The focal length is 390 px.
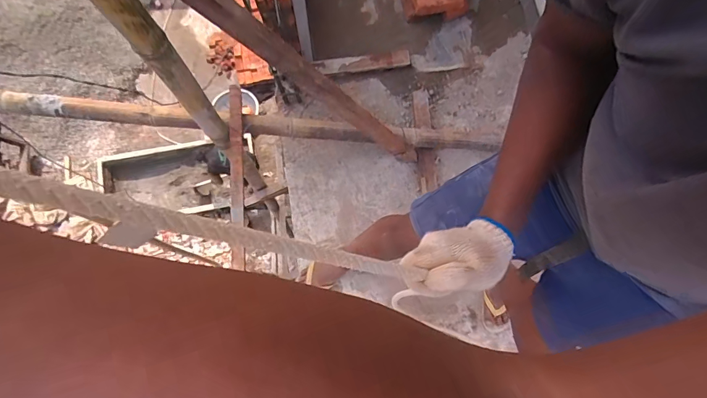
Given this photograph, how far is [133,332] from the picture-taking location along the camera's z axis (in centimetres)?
8.5

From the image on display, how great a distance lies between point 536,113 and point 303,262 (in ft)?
3.38

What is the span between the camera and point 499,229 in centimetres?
44.7

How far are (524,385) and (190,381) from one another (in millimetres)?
101

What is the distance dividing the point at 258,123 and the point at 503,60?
3.054 feet

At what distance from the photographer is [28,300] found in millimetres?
82

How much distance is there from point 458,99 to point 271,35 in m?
0.92

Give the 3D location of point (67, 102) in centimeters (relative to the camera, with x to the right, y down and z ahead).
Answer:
(-83.9, -28.4, 115.2)

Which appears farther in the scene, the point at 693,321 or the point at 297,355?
the point at 693,321

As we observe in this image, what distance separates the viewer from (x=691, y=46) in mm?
207

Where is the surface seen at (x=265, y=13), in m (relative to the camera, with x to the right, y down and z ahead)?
(-0.261, -0.548, 1.161)

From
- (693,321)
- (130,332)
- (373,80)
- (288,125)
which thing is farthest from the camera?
(373,80)

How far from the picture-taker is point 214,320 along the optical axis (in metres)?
0.10

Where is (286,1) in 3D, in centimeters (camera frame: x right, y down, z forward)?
(-19.7, -58.1, 115.6)

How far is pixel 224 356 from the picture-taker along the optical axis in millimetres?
88

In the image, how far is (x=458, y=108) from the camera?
1.49 meters

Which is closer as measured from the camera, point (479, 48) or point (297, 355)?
point (297, 355)

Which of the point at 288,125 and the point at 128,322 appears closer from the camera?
the point at 128,322

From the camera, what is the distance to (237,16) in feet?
2.29

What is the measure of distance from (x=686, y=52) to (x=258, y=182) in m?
1.72

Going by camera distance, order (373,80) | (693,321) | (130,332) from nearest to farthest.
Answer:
(130,332)
(693,321)
(373,80)

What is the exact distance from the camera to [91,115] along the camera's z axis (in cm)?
119.3

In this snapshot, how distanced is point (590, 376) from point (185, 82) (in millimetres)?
881
